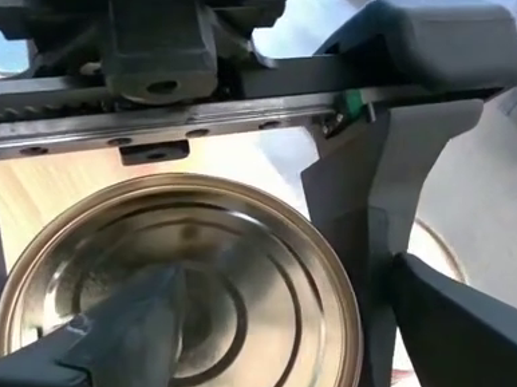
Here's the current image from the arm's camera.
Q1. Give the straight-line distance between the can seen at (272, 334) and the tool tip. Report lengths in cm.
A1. Around 1.3 cm.

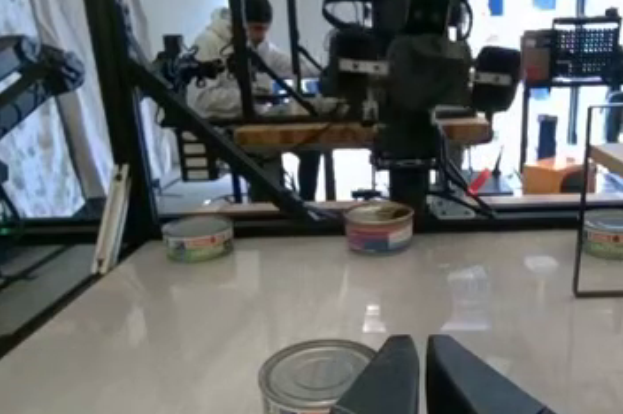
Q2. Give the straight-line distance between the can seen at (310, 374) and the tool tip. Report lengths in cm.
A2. Around 29.1 cm.

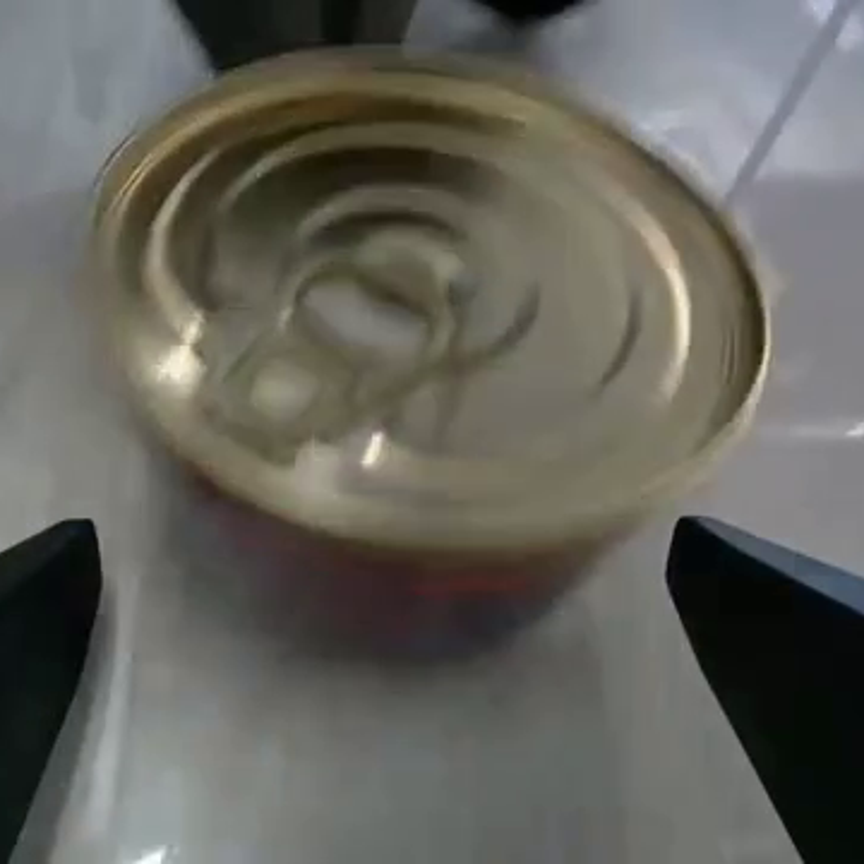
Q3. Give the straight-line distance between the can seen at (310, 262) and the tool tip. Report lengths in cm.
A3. Around 4.5 cm.

